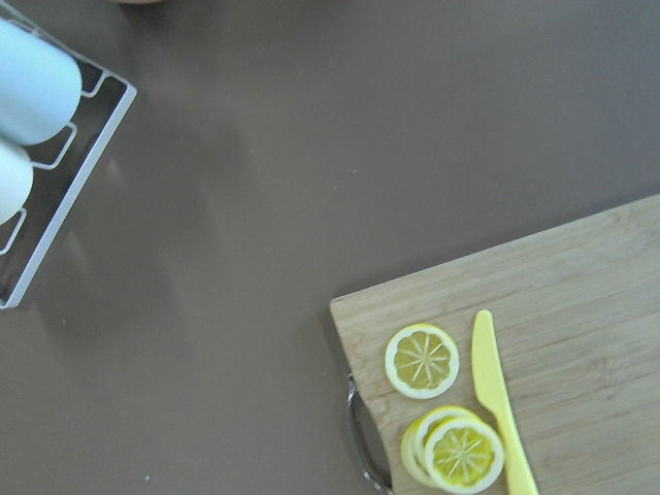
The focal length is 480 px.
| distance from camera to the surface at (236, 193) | 0.41 meters |
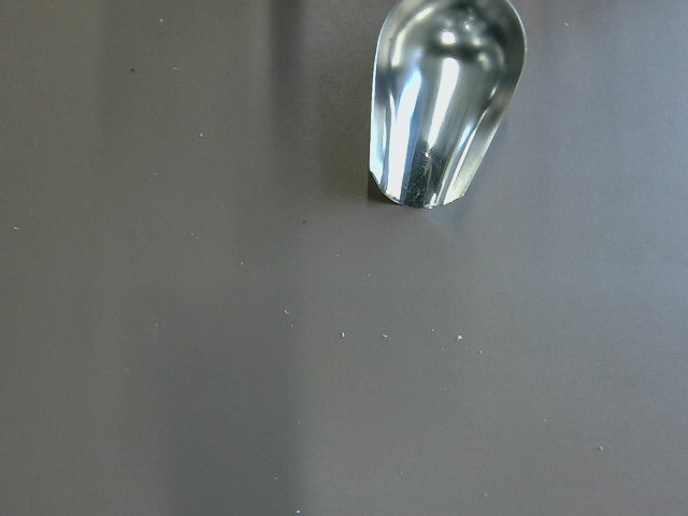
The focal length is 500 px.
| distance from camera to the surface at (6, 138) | 0.35 meters |
